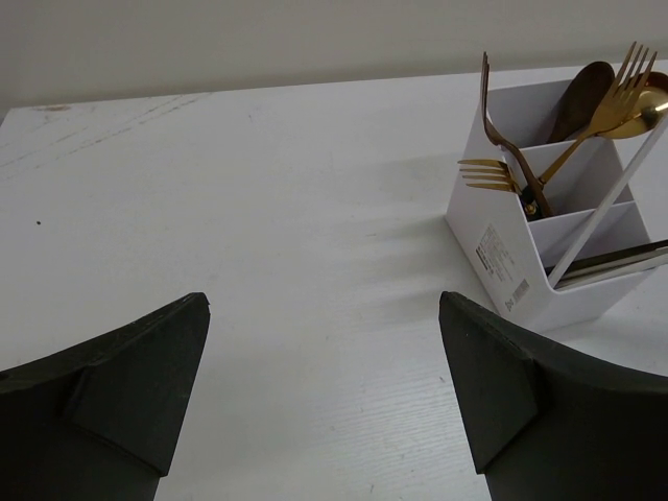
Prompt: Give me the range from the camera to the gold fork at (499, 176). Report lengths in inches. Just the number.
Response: 10.5

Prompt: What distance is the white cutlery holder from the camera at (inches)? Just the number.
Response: 12.1

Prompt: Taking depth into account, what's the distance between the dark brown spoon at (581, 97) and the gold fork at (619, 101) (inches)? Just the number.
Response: 1.3

